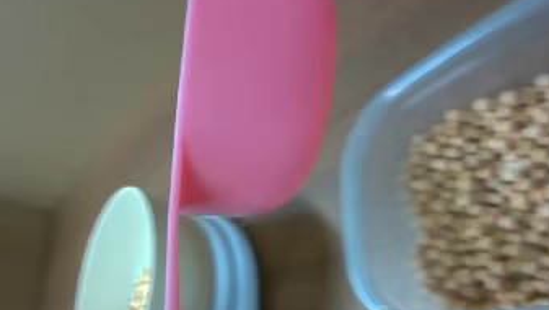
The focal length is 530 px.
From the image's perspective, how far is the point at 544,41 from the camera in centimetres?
22.3

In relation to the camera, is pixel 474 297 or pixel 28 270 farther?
pixel 28 270

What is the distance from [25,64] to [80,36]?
0.347ft

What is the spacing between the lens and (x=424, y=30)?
1.173ft

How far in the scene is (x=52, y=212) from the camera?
3.712 feet

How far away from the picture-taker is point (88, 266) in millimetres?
478

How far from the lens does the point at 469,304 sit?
0.778ft

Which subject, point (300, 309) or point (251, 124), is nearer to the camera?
point (251, 124)

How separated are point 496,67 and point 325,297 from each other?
0.187m

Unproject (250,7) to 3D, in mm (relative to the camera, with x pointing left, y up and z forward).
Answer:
(6, 30, 112)

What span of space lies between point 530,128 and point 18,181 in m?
0.998

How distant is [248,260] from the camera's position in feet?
1.368

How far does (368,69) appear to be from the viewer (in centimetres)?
39.0

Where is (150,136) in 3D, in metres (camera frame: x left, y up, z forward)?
(0.173, 0.027, 0.724)

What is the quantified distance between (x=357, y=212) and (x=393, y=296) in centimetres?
4.2

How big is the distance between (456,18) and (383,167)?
123mm

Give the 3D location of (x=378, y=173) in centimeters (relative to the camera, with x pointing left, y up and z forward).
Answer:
(-4.8, -0.9, 26.7)

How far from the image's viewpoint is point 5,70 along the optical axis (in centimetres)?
70.0

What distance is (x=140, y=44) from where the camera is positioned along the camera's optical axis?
0.672 metres

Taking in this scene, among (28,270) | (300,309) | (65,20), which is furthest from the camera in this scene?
(28,270)

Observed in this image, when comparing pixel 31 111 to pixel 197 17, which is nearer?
pixel 197 17

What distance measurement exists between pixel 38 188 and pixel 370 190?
956mm

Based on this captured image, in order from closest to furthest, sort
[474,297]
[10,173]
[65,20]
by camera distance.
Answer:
[474,297], [65,20], [10,173]
